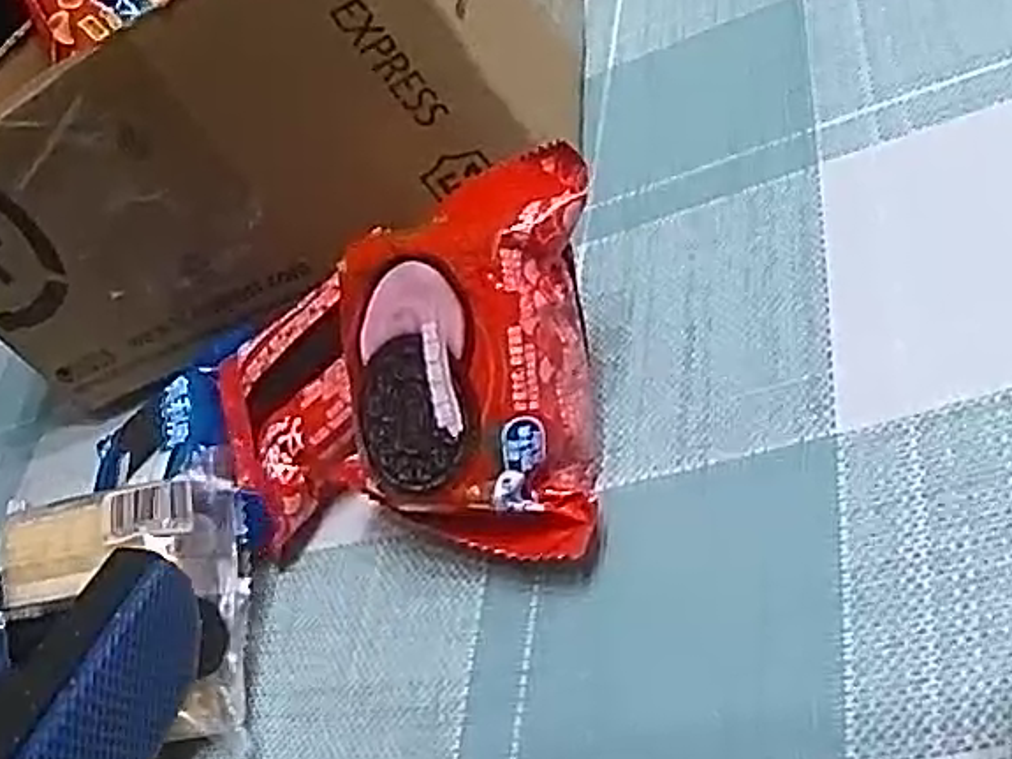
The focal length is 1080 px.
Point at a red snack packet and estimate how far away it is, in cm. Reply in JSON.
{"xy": [469, 360], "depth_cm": 19.7}
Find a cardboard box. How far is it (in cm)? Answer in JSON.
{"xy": [127, 201], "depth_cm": 26.9}
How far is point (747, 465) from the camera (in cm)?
19.8
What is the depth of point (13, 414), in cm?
39.3
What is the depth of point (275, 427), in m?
0.241
